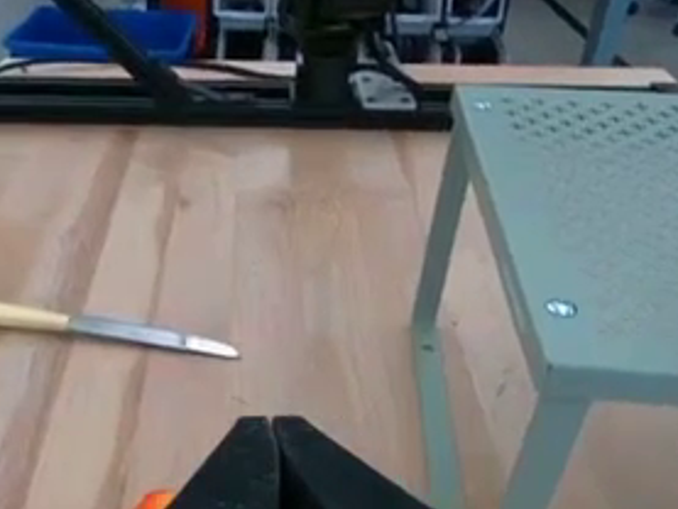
### Depth estimate for point (495, 299), please. In cm, please.
The depth is 54.7 cm.

### What's the depth of point (527, 319) in this frame? In cm, please.
It's roughly 26.4 cm from the lens.

### Is the pale-handled knife located at (67, 321) more than 30 cm from where the picture was taken? Yes or no?
yes

### Which object lies further away from the lens, point (211, 40) or point (424, 121)?
Point (211, 40) is further.

### Taking depth into account, what's the distance between point (424, 121) and the pale-handled knife located at (67, 321)? In cm, please.
Best guess: 42.2 cm.

### What's the distance to point (189, 170) from the camera position? In cm, please.
I'd estimate 67.2 cm.

### the depth at point (245, 473)? In cm, please.
I'd say 8.3 cm.

### I want to know how far point (194, 18) is from the camera. In cm, please.
248.1 cm.

